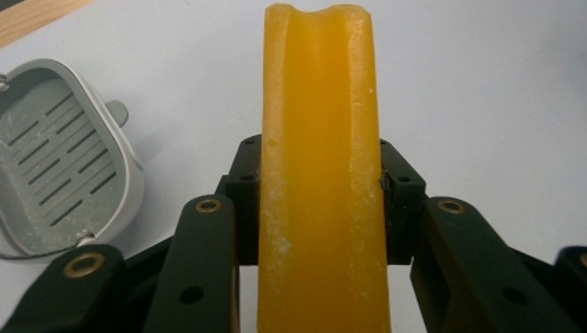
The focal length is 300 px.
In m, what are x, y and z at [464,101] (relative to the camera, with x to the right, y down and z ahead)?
(0.146, -0.055, 0.256)

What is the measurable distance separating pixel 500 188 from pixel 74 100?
31.4 cm

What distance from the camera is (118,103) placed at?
19.0 centimetres

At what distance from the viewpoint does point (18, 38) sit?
0.899 ft

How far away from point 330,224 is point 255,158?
0.033 meters

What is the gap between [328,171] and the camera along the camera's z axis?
81 mm

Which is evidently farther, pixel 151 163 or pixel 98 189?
pixel 151 163

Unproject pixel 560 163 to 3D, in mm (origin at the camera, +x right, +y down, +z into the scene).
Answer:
(218, -3, 244)

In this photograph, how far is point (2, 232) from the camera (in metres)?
0.171

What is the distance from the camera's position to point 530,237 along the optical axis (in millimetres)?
224

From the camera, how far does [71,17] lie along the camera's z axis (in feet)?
0.863

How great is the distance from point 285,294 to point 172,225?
163mm

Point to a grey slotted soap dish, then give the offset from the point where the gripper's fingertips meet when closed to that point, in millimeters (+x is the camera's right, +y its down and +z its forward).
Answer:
[60, 150], offset (-153, -6, 81)

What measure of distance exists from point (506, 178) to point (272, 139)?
23.5 centimetres

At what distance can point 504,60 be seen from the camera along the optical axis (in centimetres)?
27.2

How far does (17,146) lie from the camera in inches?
7.70

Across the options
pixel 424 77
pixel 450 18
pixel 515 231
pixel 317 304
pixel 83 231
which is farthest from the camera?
pixel 450 18

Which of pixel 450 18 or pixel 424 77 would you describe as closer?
pixel 424 77
